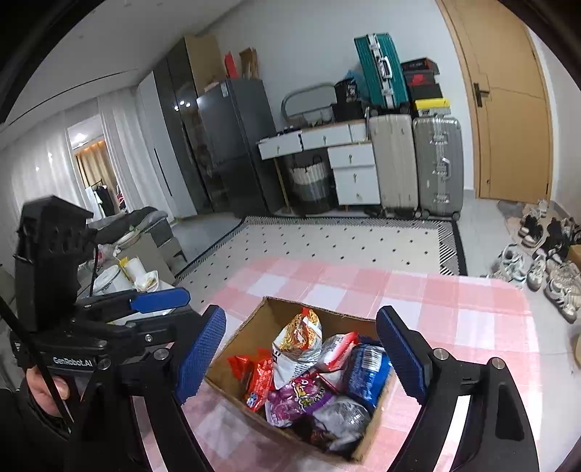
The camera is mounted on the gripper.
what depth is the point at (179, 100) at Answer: 215.0 cm.
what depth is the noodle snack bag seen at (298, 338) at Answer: 23.6 cm.
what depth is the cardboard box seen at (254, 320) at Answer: 30.3 cm.
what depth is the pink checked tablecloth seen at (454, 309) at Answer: 32.5 cm.
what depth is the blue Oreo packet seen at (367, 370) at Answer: 17.9 cm.
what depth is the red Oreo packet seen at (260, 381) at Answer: 21.6 cm.
